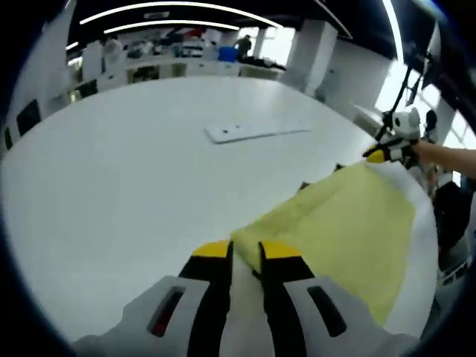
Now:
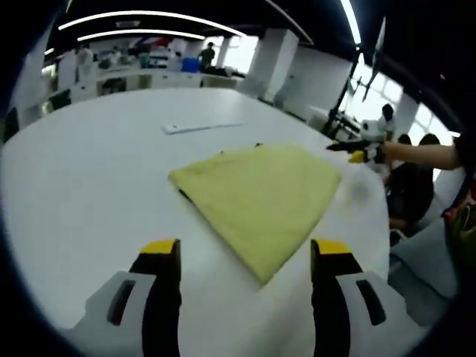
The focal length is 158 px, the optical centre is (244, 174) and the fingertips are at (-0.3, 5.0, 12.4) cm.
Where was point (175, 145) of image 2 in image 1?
[224, 155]
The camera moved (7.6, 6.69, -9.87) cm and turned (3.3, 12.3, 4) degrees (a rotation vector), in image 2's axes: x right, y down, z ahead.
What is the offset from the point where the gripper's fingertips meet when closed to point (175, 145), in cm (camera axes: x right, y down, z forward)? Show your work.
In image 1: (224, 155)
Lens distortion: too large to triangulate
Depth ~ 31.2 cm
Right of the camera ~ -14.7 cm
Down from the camera ~ -6.3 cm
Offset = (right, down, depth) - fingertips = (-14.7, -6.3, 31.2) - (-0.3, 5.0, 12.4) = (-14.4, -11.3, 18.8) cm
Would closing now pinch that exact spot? no
